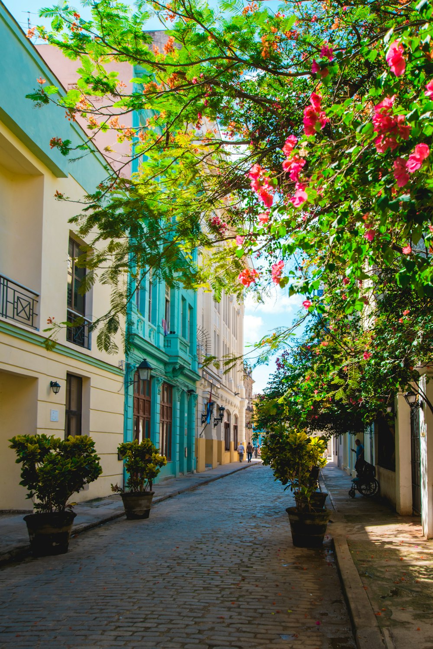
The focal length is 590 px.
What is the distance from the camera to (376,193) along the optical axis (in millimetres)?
4047

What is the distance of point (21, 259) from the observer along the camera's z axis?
12914 millimetres

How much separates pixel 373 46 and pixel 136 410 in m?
15.6

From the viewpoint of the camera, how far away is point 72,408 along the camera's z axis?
49.3 ft

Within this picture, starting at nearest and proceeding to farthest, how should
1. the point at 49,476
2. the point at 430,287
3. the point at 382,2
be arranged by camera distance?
the point at 430,287 < the point at 382,2 < the point at 49,476

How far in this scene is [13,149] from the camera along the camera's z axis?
11930 millimetres

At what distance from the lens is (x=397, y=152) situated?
3.60 m

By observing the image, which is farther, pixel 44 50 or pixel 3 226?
pixel 44 50

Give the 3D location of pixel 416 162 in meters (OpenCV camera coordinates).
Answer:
(1.07, -0.87, 3.15)

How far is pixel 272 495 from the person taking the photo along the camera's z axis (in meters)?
18.0

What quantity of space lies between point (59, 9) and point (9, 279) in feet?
21.4

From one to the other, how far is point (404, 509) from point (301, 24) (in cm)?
945

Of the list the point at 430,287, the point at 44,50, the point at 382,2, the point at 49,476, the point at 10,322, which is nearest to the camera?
the point at 430,287

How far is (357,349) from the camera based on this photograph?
31.4 feet

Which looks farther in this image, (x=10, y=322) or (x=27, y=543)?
(x=10, y=322)

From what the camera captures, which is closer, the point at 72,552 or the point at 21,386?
the point at 72,552

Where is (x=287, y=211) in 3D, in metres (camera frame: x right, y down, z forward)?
(0.53, -0.84, 4.39)

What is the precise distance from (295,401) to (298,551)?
4.16m

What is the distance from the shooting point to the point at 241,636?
513 centimetres

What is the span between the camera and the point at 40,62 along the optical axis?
41.5 ft

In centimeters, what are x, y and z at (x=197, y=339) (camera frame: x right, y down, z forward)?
(-95, 77, 2961)

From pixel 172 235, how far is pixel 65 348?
25.0ft

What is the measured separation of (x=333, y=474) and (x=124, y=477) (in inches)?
520
